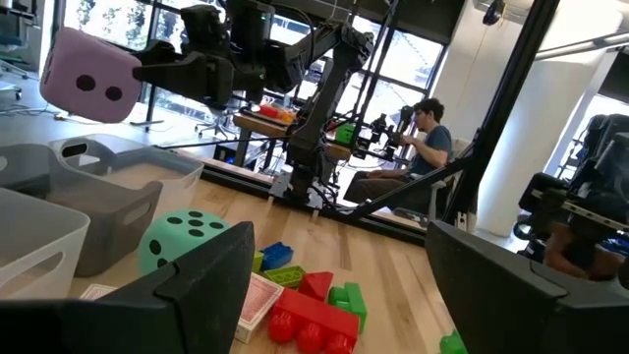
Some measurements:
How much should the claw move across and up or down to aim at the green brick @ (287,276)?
5.2 centimeters to the left, then 22.1 centimeters down.
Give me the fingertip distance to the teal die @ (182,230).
28.2 centimeters.
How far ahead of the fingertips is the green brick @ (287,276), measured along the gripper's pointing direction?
27.2 centimeters.
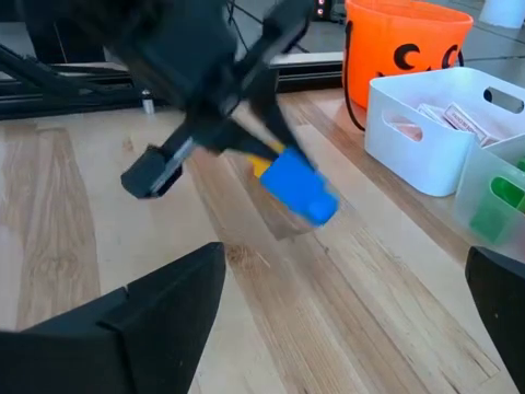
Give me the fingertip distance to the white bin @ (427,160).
27.5 centimeters.
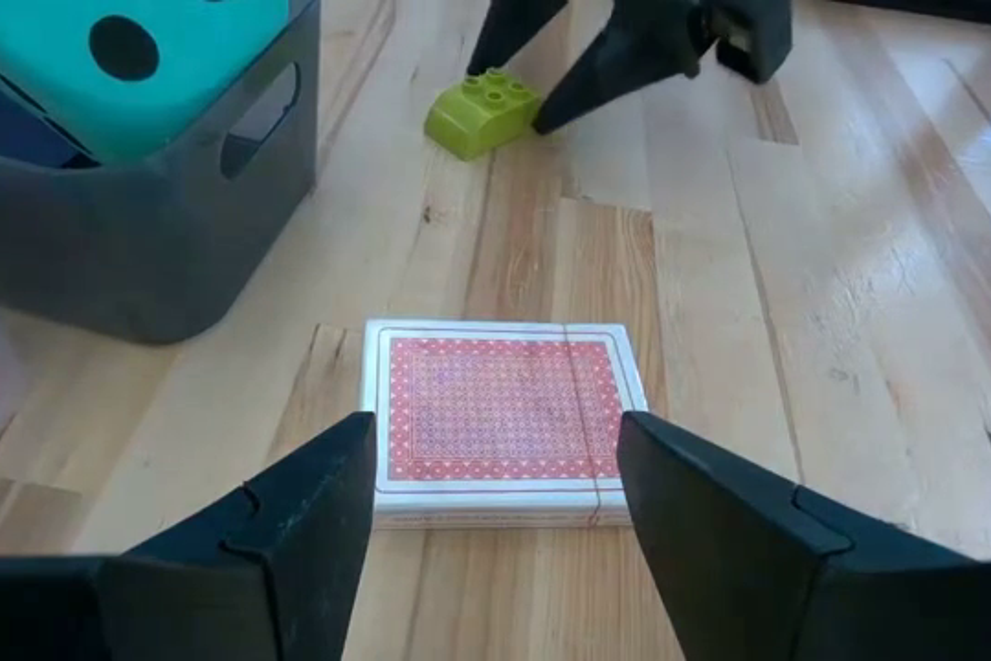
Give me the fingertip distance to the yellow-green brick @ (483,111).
21.7 centimeters.
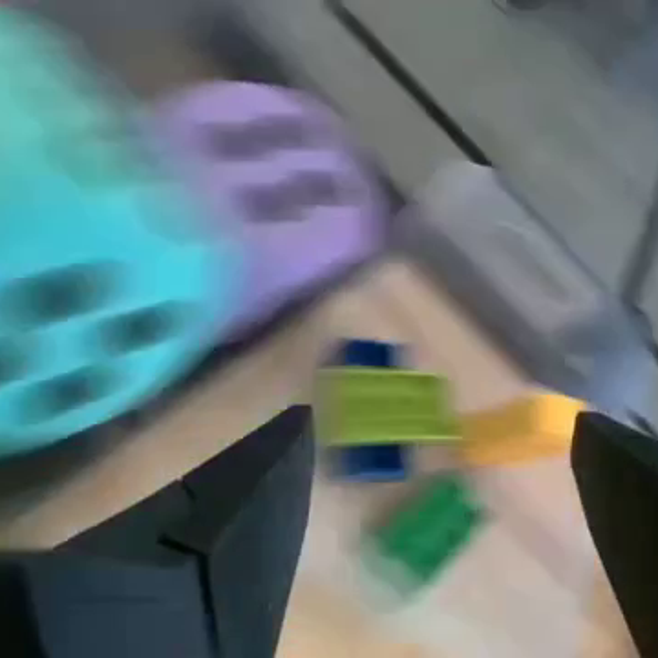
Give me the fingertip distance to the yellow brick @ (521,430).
18.4 centimeters.
